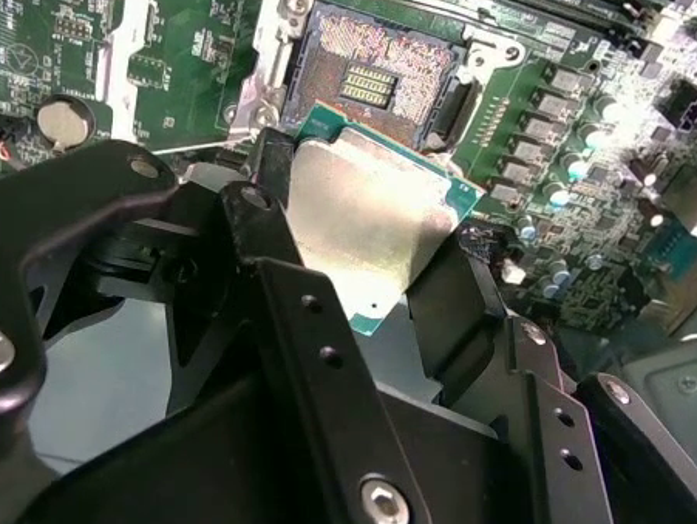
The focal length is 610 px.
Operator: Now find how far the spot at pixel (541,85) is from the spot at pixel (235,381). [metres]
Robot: 0.199 metres
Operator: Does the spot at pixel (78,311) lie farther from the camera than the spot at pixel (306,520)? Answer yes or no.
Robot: Yes
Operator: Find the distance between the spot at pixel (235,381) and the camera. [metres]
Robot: 0.081 metres
